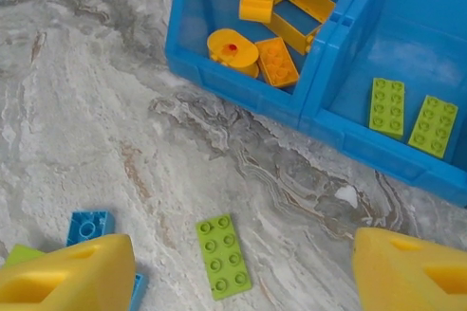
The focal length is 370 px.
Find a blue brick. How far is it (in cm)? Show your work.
Position in the image: (88, 224)
Opposite edges: (70, 229), (114, 227)
Size in the image = √((114 − 70)² + (229 − 227)²) = 44 px
Real size ≈ 3.6 cm
Distance = focal length × real size / size in the image = 370 × 3.6 / 44 = 30.3 cm
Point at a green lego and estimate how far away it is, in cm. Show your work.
Position in the image: (219, 243)
Opposite edges: (210, 219), (233, 294)
Size in the image = √((233 − 210)² + (294 − 219)²) = 78 px
Real size ≈ 6.2 cm
Distance = focal length × real size / size in the image = 370 × 6.2 / 78 = 29.4 cm
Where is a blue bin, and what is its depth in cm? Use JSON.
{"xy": [442, 17], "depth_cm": 43.0}
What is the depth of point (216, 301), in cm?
29.5
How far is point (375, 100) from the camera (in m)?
0.372
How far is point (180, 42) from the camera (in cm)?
37.6
